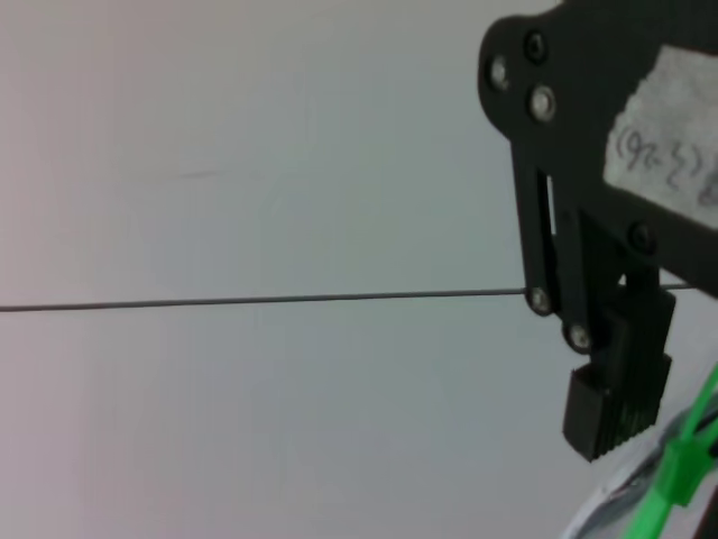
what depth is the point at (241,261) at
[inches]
17.3 inches
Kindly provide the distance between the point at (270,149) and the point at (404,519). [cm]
24.7 centimeters
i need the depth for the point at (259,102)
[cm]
44.4 centimeters
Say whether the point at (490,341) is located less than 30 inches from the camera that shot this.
Yes
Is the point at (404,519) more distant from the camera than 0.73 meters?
No
